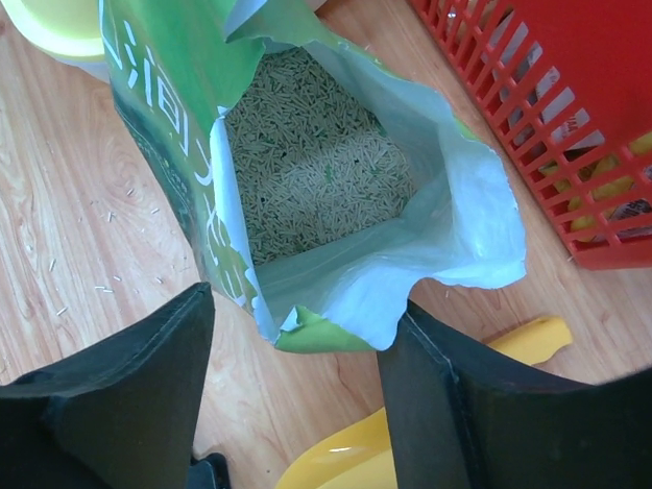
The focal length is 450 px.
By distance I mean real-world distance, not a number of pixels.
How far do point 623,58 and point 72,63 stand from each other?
0.320 m

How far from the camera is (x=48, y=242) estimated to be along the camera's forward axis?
1.110 feet

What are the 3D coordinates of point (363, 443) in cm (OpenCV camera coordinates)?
(2.4, 12.8, 28.9)

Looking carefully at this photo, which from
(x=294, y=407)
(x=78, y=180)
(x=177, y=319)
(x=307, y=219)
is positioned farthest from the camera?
(x=78, y=180)

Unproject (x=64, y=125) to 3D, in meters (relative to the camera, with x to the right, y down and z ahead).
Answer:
(-0.221, -0.101, 0.360)

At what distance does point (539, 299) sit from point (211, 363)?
0.250 m

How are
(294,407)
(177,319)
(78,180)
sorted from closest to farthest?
(177,319) → (294,407) → (78,180)

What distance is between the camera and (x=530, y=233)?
359 millimetres

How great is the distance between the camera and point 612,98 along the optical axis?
0.236 metres

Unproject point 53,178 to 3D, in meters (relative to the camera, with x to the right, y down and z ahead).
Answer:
(-0.224, -0.054, 0.350)

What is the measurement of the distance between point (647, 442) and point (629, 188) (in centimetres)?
26.5

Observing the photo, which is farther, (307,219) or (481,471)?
(307,219)

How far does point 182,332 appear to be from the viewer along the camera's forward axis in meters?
0.109

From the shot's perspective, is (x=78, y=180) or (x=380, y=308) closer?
(x=380, y=308)

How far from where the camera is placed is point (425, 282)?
349 mm

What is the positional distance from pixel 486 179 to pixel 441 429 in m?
0.070

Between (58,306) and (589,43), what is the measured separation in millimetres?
380

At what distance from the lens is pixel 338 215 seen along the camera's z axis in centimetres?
29.4

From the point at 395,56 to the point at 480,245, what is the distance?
312 mm

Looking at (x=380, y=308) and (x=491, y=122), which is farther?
(x=491, y=122)

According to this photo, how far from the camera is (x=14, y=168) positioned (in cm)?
35.0

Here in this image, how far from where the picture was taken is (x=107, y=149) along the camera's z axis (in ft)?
1.174

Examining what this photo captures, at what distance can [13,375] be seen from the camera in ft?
1.035
